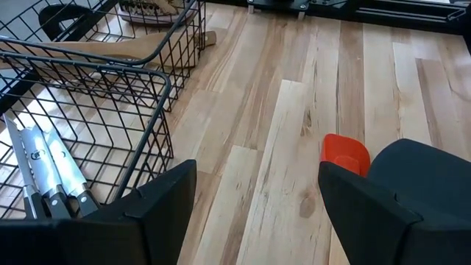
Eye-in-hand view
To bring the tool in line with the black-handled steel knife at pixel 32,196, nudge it left.
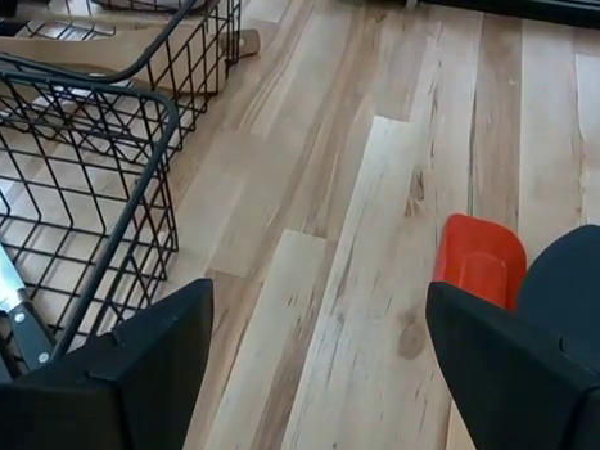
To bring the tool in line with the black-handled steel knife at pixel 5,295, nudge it left.
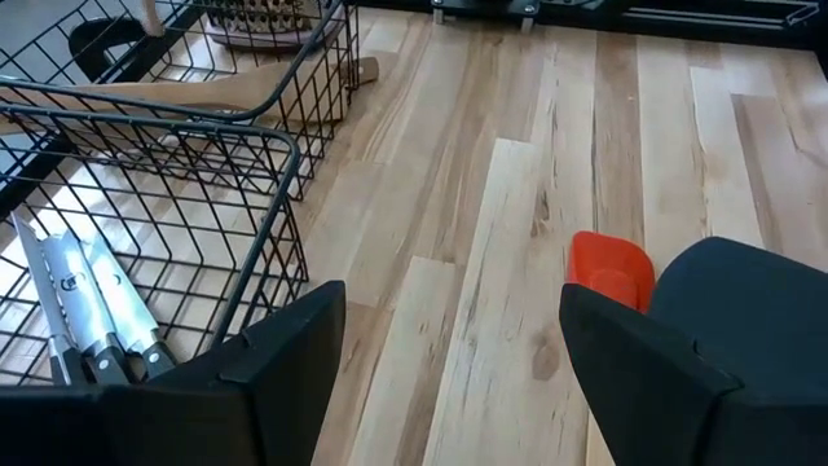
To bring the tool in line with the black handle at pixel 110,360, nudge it left.
